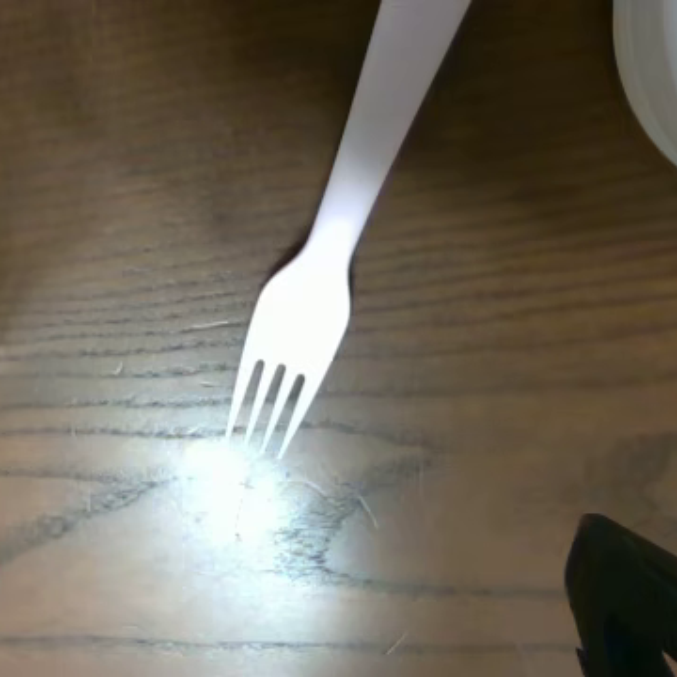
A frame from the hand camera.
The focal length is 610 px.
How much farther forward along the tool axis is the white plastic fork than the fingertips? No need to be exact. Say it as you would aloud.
eight centimetres

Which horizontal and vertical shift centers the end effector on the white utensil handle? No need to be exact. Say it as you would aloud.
three centimetres to the right / seven centimetres up

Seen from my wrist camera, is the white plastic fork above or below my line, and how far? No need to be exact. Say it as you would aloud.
one centimetre up

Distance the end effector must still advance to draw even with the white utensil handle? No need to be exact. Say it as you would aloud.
nine centimetres

